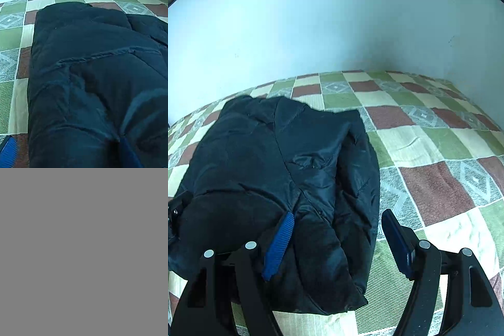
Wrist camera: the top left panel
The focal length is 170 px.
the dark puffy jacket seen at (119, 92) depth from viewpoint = 138mm
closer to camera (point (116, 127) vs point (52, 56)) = Point (116, 127)
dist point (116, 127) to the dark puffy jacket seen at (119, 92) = 30mm
